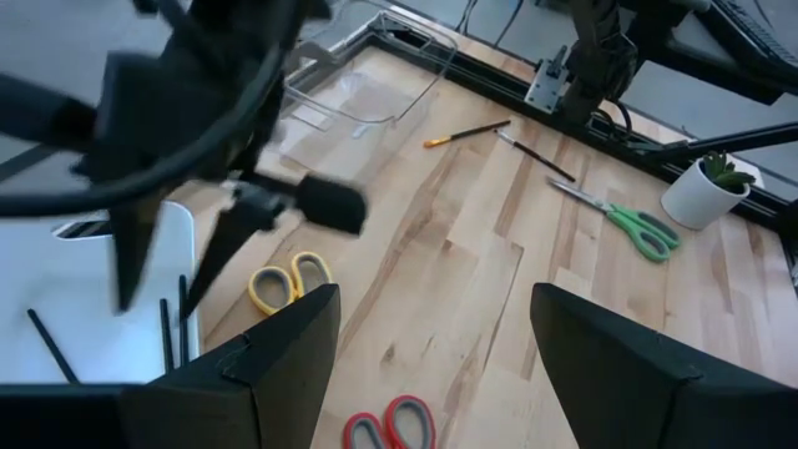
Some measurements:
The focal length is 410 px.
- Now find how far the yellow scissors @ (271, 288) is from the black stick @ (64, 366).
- 15.7 centimetres
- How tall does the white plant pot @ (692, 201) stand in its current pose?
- 6.0 centimetres
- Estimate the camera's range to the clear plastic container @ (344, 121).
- 55.2 centimetres
